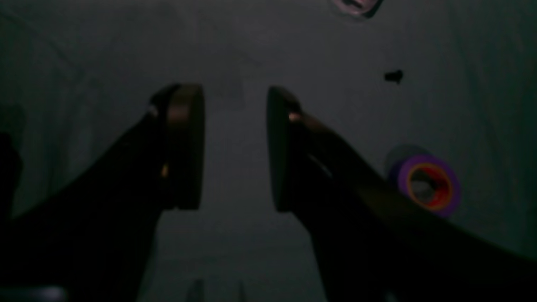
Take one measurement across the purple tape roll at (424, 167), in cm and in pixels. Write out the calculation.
True size ~ 5.5 cm
Edges: (400, 162), (459, 202)
Size in pixels = sqrt((459 - 400)**2 + (202 - 162)**2) = 71 px
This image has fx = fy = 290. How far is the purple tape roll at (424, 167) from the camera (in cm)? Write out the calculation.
Depth = focal length * true size / size in pixels = 290 * 5.5 / 71 = 22.5 cm
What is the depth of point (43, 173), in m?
0.222
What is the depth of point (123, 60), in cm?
25.3
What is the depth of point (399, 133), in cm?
25.8
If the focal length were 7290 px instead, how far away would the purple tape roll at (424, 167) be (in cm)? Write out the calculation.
Depth = focal length * true size / size in pixels = 7290 * 5.5 / 71 = 564.7 cm
